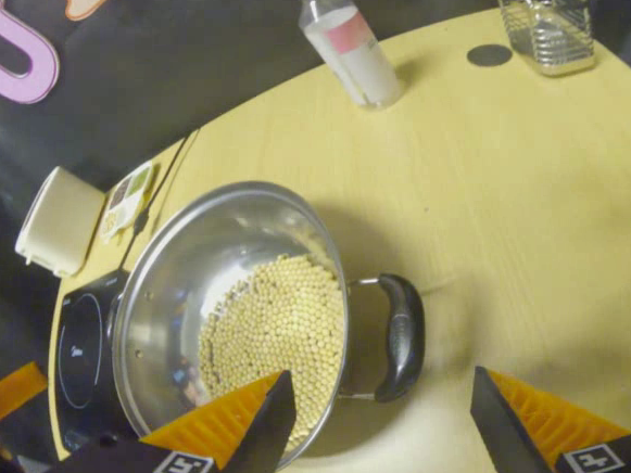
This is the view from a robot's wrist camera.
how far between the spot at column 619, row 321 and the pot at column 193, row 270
Approx. 379 millimeters
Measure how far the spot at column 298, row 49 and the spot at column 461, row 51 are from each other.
Approx. 245 millimeters
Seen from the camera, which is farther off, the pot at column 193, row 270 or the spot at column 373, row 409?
The pot at column 193, row 270
